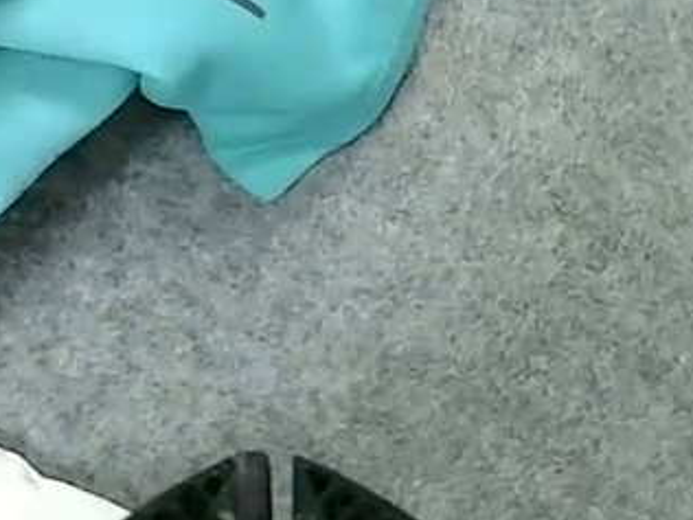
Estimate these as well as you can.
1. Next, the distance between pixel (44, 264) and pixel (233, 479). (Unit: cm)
10.4 centimetres
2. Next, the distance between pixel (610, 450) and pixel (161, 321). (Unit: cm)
11.7 centimetres
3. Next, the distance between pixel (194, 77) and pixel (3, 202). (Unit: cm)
4.1 centimetres
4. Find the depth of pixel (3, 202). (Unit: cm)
17.9 centimetres
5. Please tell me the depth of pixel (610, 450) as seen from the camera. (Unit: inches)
9.9 inches
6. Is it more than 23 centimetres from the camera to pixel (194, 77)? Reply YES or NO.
NO
